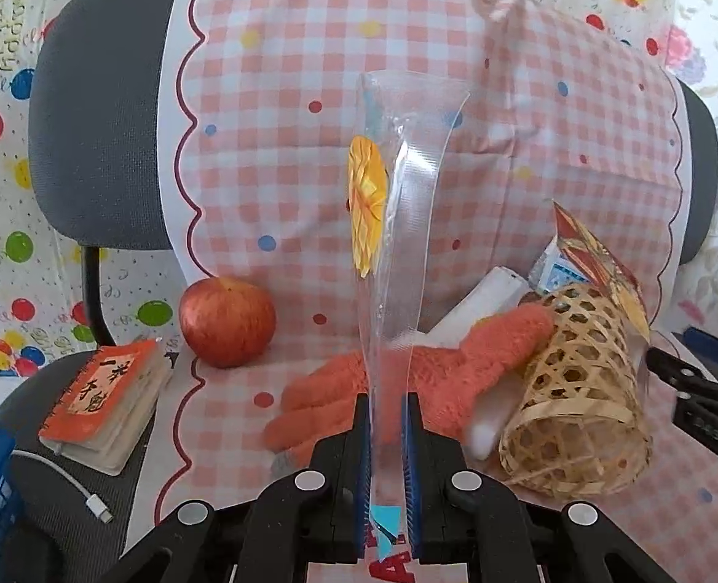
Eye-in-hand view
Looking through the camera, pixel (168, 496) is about 0.182 meters away.
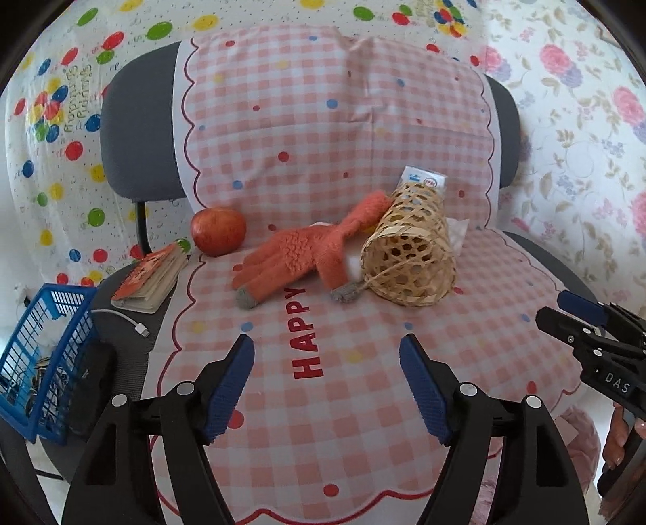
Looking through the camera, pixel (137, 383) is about 0.159 meters away.
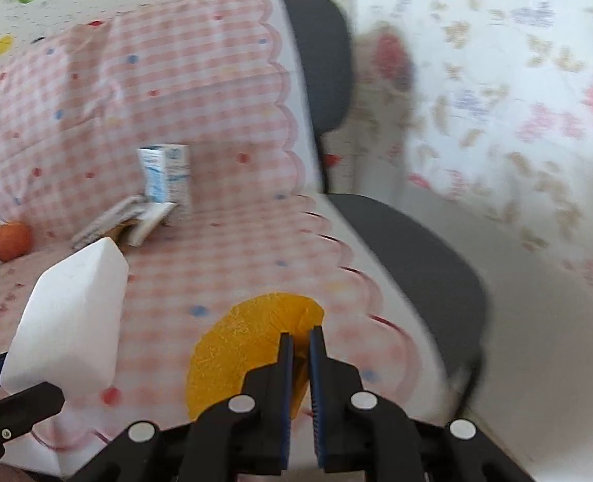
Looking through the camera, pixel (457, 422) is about 0.064 meters away.
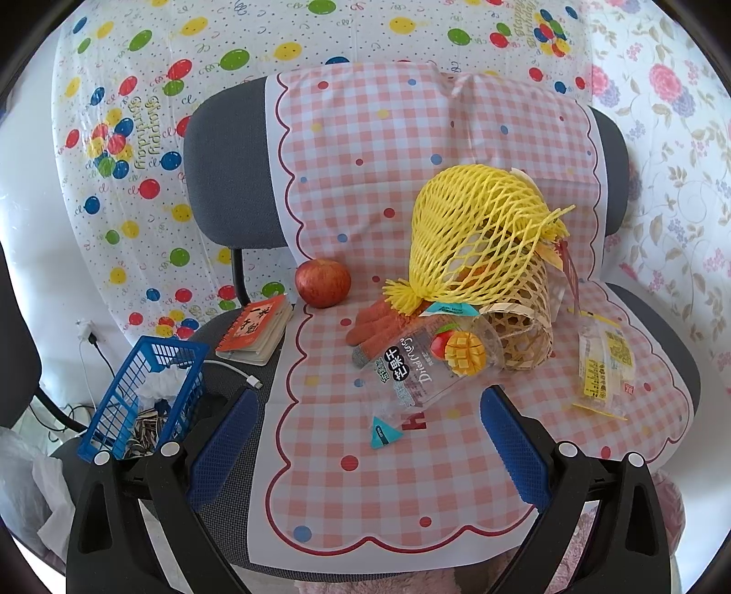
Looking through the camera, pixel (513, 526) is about 0.157 meters away.
